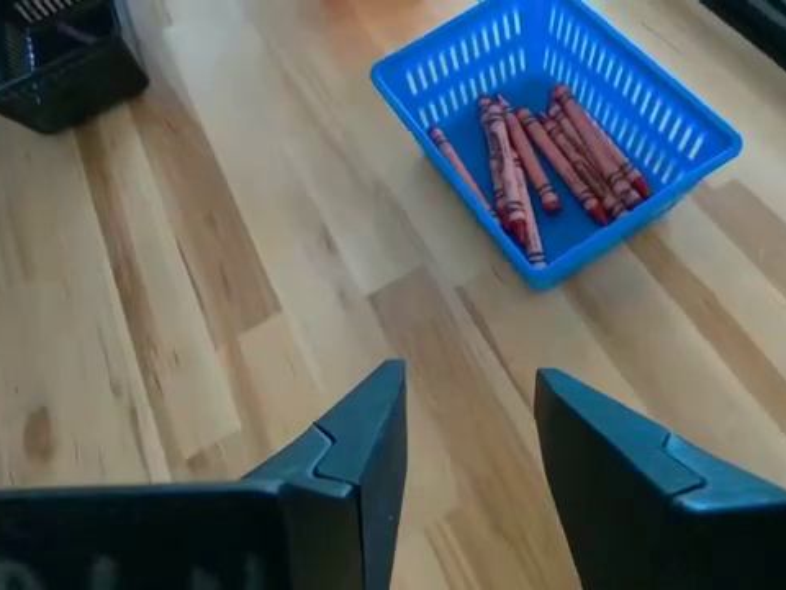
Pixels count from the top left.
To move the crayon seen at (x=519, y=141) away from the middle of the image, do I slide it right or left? Right
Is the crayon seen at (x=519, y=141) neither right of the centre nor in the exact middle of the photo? No
